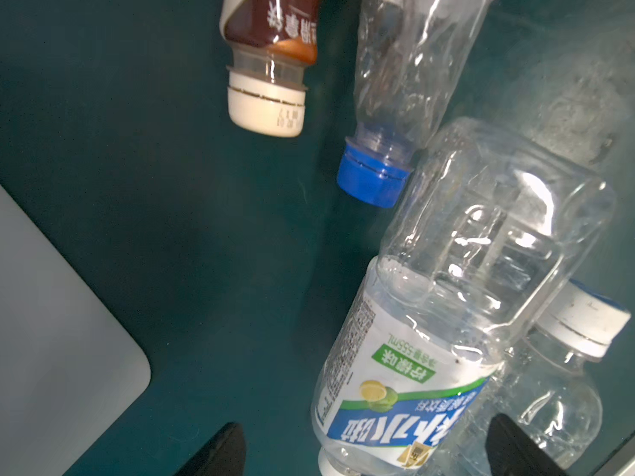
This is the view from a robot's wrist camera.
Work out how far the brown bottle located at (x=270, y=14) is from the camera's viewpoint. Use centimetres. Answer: Approx. 10.0 cm
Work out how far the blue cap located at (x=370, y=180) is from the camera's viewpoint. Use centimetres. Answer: Approx. 12.3 cm
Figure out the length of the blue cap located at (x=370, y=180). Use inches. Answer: Approx. 1.1 in
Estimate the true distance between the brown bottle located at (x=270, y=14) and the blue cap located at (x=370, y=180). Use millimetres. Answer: Approx. 64 mm
